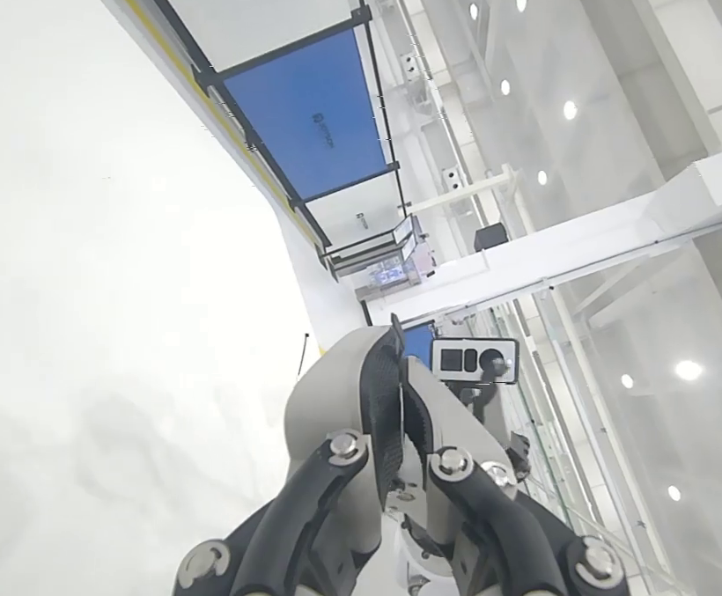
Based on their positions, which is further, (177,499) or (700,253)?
(700,253)

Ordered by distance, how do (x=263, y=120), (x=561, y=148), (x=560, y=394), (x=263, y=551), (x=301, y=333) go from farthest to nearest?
(x=560, y=394), (x=561, y=148), (x=263, y=120), (x=301, y=333), (x=263, y=551)

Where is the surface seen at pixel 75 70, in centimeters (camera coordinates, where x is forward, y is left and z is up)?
(34.9, 22.0, 17.3)

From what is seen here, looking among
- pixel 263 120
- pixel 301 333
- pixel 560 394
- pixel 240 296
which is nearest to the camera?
pixel 240 296

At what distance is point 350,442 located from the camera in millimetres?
88

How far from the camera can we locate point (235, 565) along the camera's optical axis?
71 mm

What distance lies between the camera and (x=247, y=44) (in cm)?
228.4

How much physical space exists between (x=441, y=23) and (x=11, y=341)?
606.5 cm

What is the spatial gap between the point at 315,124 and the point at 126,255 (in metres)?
2.743

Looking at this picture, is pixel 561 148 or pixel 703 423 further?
pixel 561 148

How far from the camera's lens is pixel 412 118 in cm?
492.3

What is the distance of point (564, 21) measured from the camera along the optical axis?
3622 millimetres

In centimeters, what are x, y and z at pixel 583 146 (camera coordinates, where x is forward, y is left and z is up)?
(369.9, -202.2, 136.6)

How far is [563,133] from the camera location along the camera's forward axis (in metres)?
3.932

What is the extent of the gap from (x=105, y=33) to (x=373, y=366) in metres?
0.464

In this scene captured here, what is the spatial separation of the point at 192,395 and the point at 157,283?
0.097 metres

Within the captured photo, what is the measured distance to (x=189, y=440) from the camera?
30.4 cm

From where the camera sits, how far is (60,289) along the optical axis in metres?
0.248

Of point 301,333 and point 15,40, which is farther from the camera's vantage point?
point 301,333

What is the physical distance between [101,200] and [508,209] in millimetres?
4980

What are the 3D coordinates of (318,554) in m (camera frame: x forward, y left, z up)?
(0.074, 0.009, -0.051)

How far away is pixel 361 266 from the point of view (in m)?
4.159

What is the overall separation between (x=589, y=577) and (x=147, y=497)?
0.260 meters
